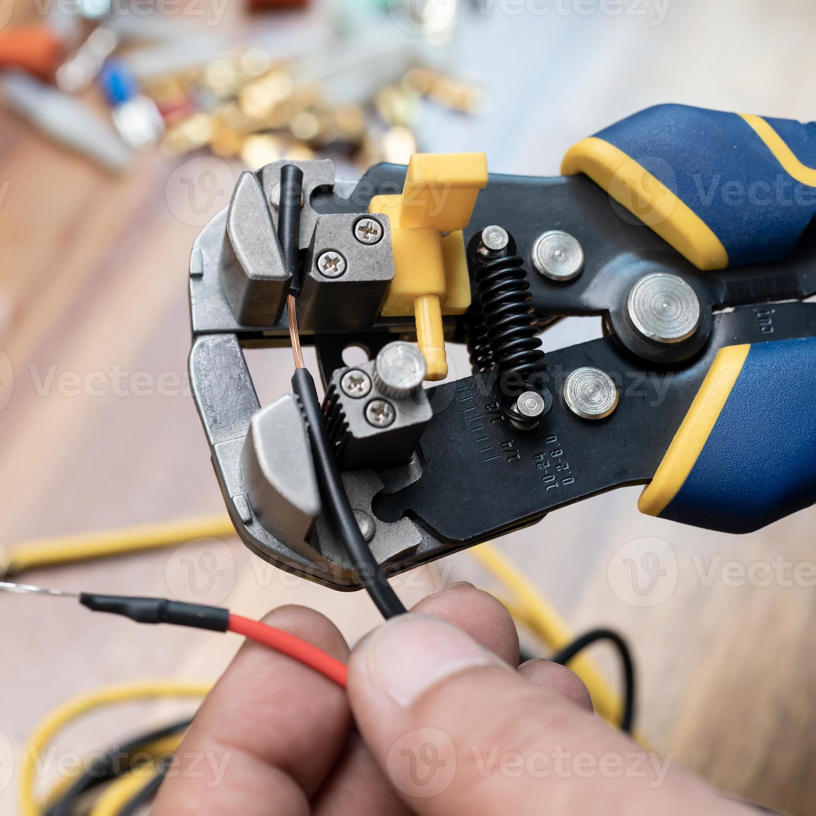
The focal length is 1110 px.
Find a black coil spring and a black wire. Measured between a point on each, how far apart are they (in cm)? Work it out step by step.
Black coil spring: at (506, 326), depth ≈ 16.1 cm
Black wire: at (341, 503), depth ≈ 14.9 cm
Gap in the image plane ≈ 3.5 cm
Depth gap = 16.1 - 14.9 = 1.2 cm
Distance = √(gap in the image plane² + depth gap²) = √(3.5² + 1.2²) = 3.7 cm
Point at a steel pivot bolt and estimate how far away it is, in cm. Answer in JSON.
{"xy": [664, 307], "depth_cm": 16.7}
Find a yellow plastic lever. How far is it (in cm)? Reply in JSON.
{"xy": [427, 248], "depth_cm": 15.9}
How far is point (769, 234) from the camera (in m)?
0.172
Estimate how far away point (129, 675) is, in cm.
24.7
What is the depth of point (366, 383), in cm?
14.9
